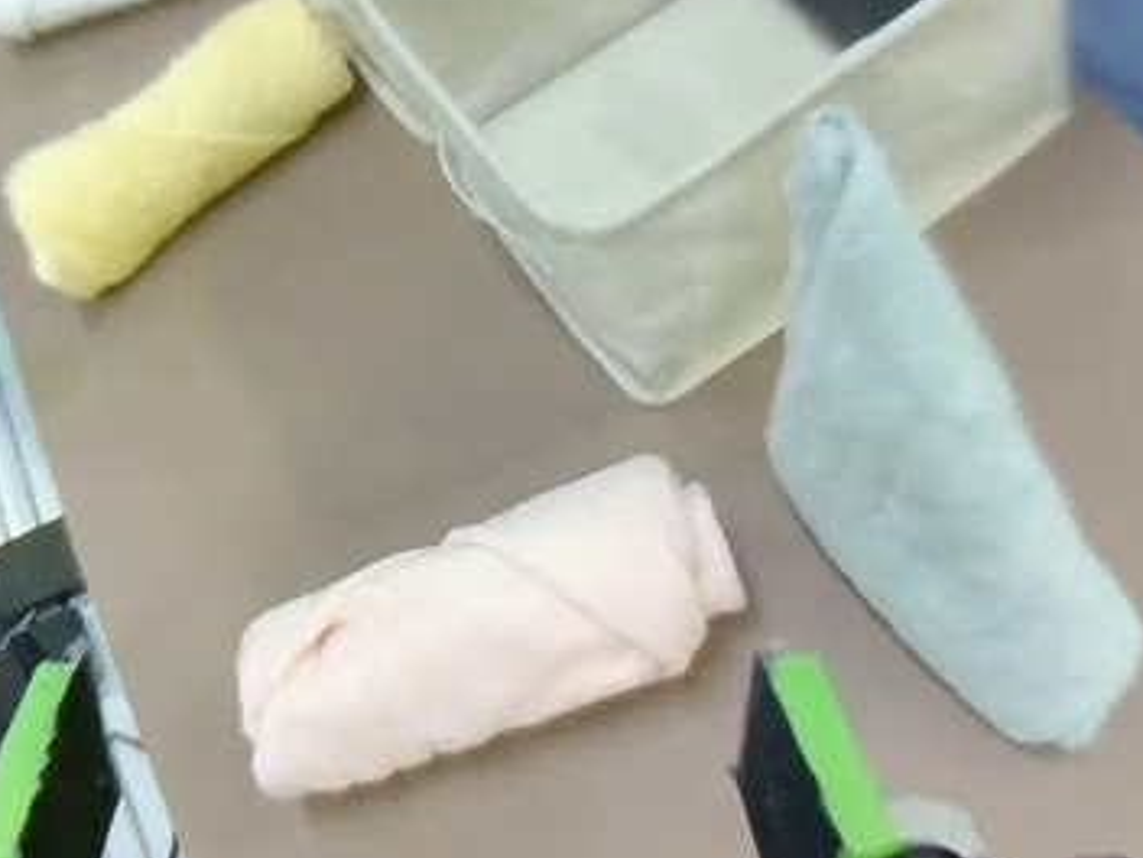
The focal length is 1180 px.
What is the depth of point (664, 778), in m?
0.470
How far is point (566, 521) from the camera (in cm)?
46.3
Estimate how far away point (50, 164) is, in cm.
68.2
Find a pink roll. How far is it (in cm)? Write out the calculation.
Location: (576, 599)
Endpoints: (246, 726), (724, 539)
Size in the image = sqrt((724 - 246)^2 + (726 - 539)^2) = 513 px
True size: about 21.1 cm
Distance from the camera = focal length * true size / size in the image = 1180 * 21.1 / 513 = 48.5 cm
